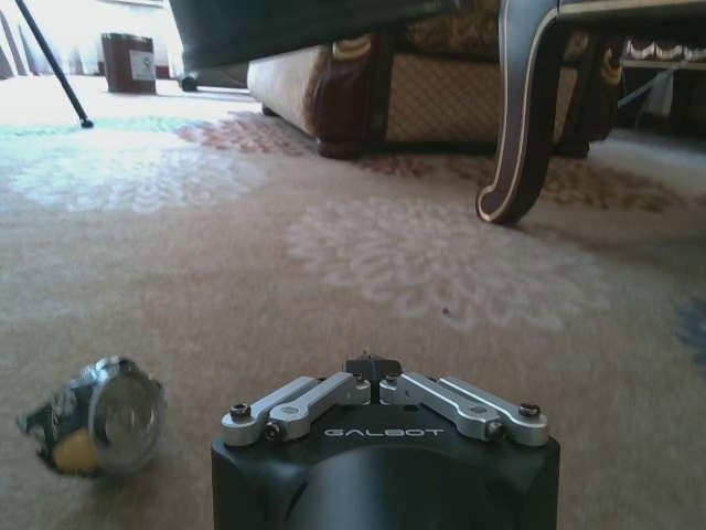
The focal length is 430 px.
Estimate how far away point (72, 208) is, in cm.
64.3
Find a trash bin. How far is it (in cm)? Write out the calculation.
Position in the image: (128, 54)
Edges: (105, 63), (153, 63)
Size in the image = 153 − 105 = 48 px
Real size ≈ 21.4 cm
Depth = focal length × real size ÷ size in the image = 430 × 21.4 ÷ 48 = 191.7 cm
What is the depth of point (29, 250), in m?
0.507
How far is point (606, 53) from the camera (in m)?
1.230
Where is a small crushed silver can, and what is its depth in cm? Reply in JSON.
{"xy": [99, 425], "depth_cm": 22.2}
